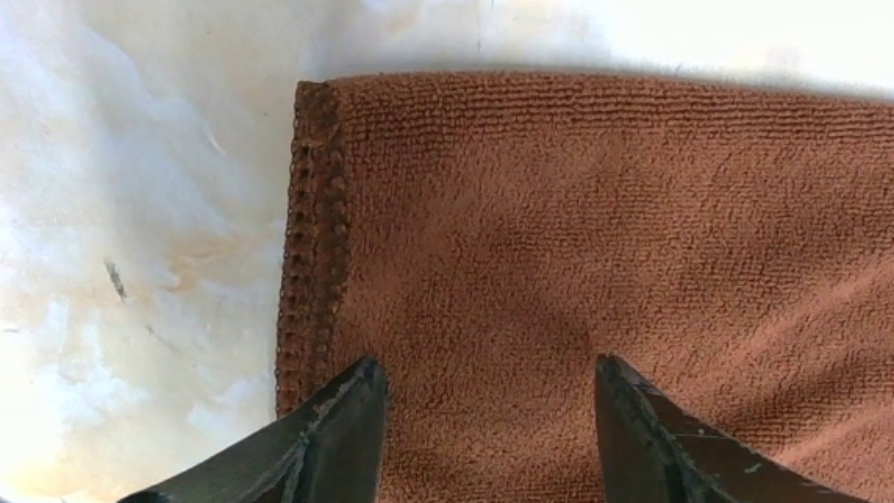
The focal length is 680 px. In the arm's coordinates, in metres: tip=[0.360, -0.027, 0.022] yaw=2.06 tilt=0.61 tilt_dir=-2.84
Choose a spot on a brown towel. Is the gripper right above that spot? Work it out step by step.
Brown towel: at (851, 263)
Where the gripper would land: (485, 364)
Error right in the image ≈ 0.086 m
Error up in the image ≈ 0.022 m
Image right, in the arm's axes = (cos(yaw), sin(yaw)) = (cos(2.06), sin(2.06)) = (-0.470, 0.883)
Image up, in the arm's axes = (-sin(yaw), cos(yaw)) = (-0.883, -0.470)
Move = error right × image right + error up × image up = 0.086 × (-0.470, 0.883) + 0.022 × (-0.883, -0.470) = (-0.060, 0.066) m
New position = tip + move = (0.360, -0.027) + (-0.060, 0.066) = (0.300, 0.039) m
Length of the move = √((-0.060)² + 0.066²) = 0.089 m
Lined up (within 0.02 m)? 0.089 ≥ 0.02, so no
